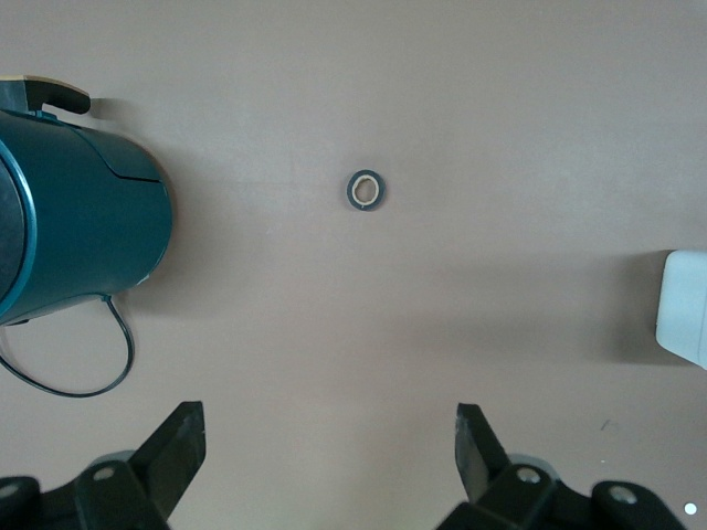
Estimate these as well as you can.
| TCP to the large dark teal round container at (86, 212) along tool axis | 26.7 centimeters |
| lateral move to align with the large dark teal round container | left by 25.9 centimeters |
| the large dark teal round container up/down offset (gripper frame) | up by 9.6 centimeters |
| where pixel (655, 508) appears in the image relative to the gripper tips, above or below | below |
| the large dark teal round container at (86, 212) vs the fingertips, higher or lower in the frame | higher |
